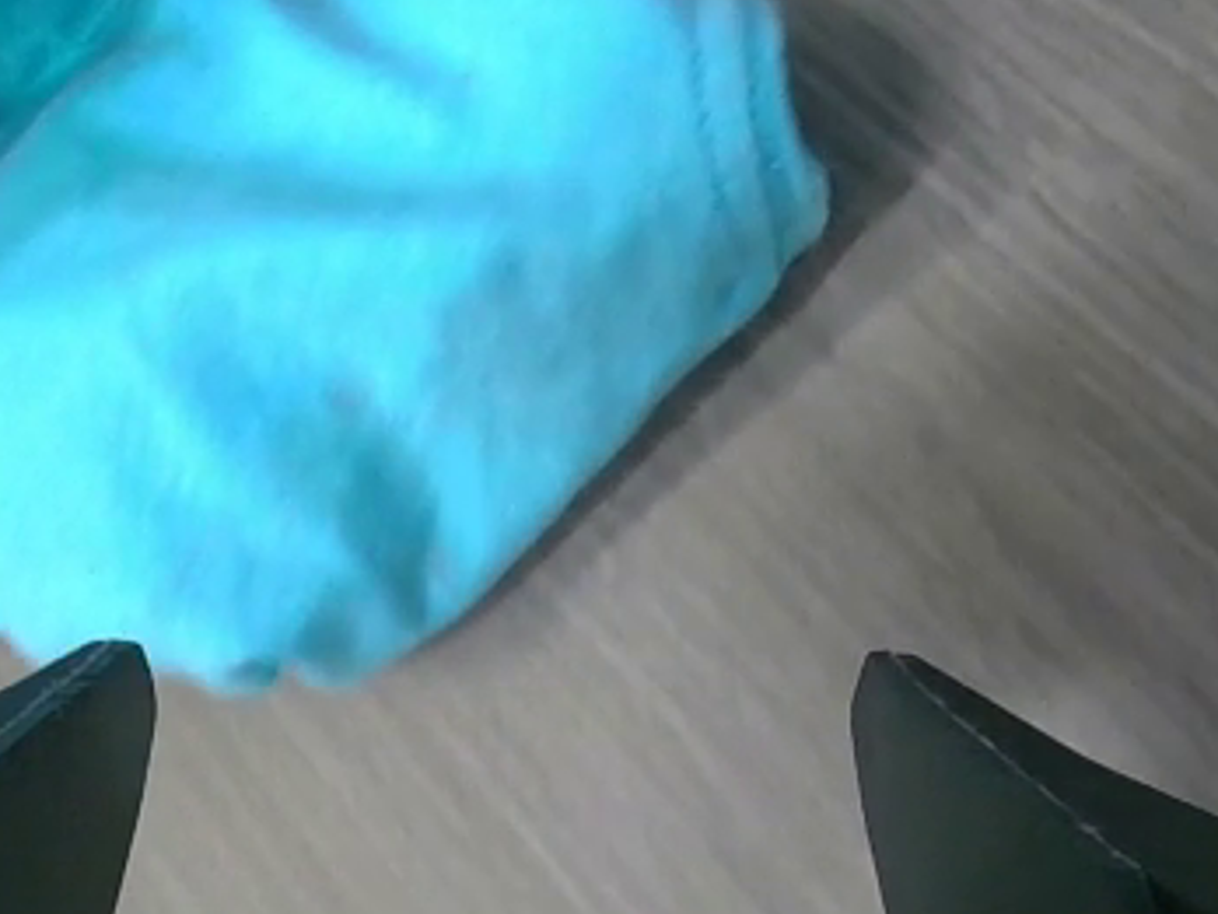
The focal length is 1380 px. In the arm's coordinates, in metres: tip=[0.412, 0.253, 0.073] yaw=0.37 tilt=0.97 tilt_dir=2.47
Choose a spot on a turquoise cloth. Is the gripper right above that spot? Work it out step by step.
Turquoise cloth: at (190, 299)
Where the gripper would land: (734, 618)
Offset right in the image ≈ -0.063 m
Offset up in the image ≈ 0.045 m
Image right, in the arm's axes = (cos(yaw), sin(yaw)) = (cos(0.37), sin(0.37)) = (0.932, 0.362)
Image up, in the arm's axes = (-sin(yaw), cos(yaw)) = (-0.362, 0.932)
Move = offset right × image right + offset up × image up = -0.063 × (0.932, 0.362) + 0.045 × (-0.362, 0.932) = (-0.075, 0.019) m
Goal = tip + move = (0.412, 0.253) + (-0.075, 0.019) = (0.337, 0.272) m
Distance to move = √((-0.075)² + 0.019²) = 0.077 m
Lined up (within 0.02 m)? 0.077 ≥ 0.02, so no
